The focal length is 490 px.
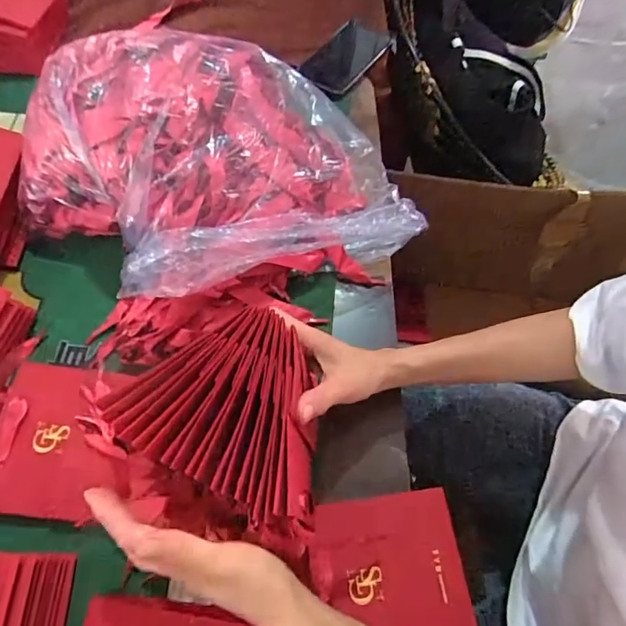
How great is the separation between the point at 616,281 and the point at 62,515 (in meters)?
0.547

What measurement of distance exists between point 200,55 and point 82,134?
14.5 cm

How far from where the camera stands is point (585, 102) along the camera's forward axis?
136.2cm

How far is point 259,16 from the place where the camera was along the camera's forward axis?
764mm

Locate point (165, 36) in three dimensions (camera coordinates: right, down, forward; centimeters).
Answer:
(-15.7, -29.5, 52.0)

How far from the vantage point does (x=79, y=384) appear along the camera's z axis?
483 millimetres

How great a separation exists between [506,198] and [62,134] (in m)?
0.617

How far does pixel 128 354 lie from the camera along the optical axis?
1.627 ft

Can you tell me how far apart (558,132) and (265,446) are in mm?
1321

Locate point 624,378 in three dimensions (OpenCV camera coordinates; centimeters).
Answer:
(27.6, 5.8, 43.2)

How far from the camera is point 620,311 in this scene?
408mm

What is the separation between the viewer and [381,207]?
20.66 inches

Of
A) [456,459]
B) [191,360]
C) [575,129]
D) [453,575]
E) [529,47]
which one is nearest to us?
[191,360]

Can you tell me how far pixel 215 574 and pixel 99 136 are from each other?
39.4cm

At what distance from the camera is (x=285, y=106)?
580mm

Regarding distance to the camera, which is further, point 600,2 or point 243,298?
point 600,2

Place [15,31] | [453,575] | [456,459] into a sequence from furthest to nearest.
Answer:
[15,31], [456,459], [453,575]

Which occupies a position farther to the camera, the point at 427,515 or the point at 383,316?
the point at 383,316

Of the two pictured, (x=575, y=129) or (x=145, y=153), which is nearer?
(x=145, y=153)

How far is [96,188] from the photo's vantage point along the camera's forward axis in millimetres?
509

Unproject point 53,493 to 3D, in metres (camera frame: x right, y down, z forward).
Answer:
(-0.238, 0.165, 0.447)

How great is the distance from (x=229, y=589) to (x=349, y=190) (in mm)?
416

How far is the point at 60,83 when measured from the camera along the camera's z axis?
0.490m
